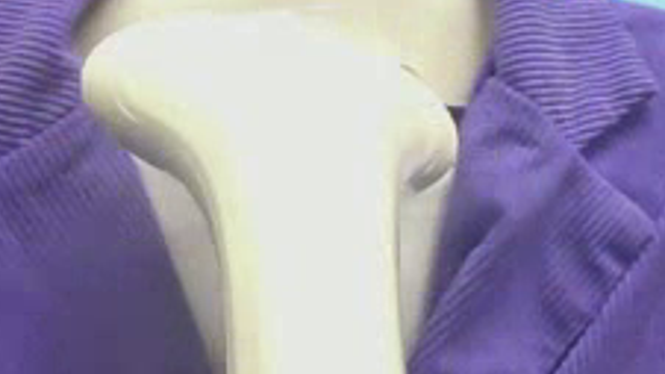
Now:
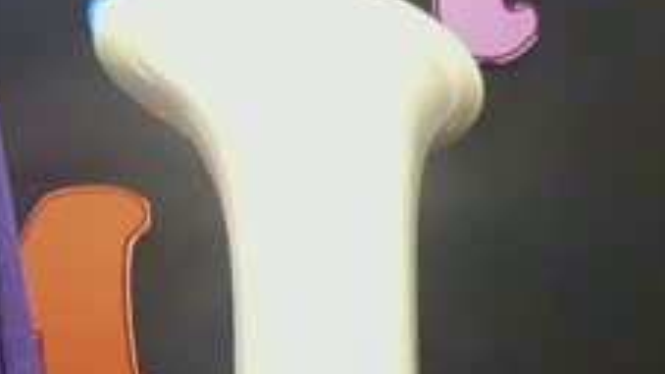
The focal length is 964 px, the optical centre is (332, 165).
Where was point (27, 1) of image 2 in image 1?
out of view
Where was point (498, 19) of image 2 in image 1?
out of view
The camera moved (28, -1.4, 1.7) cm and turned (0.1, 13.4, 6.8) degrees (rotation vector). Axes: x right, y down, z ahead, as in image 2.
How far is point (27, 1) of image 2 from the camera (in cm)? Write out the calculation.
Match in image 1: out of view, so can't triangulate
Estimated depth ≈ 107.1 cm
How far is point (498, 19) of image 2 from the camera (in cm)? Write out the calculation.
Match in image 1: out of view, so can't triangulate
Estimated depth ≈ 128.6 cm
